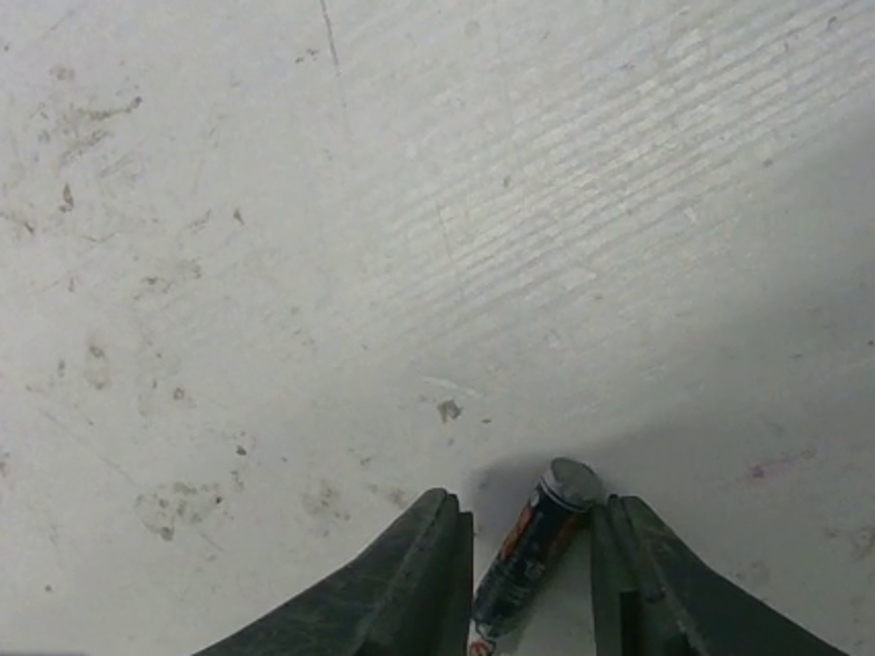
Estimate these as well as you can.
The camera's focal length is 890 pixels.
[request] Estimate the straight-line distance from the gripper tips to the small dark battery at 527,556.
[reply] The gap is 0.8 cm.
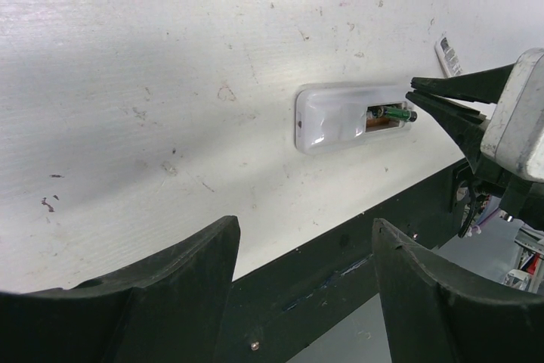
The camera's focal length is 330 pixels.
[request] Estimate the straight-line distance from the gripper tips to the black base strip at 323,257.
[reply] The gap is 18.7 cm.
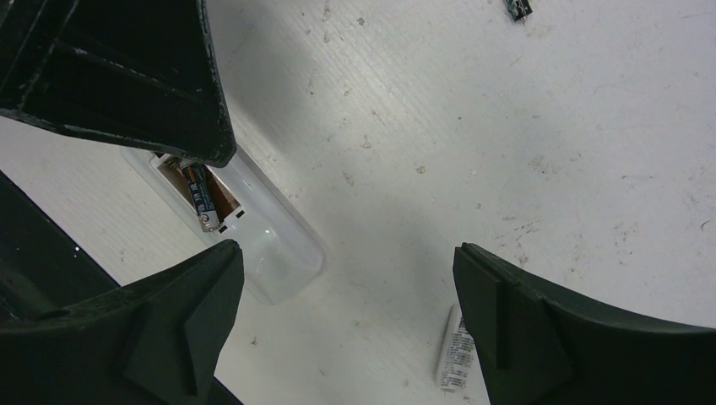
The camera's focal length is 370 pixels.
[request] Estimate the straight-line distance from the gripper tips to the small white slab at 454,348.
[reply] The gap is 13.9 cm.
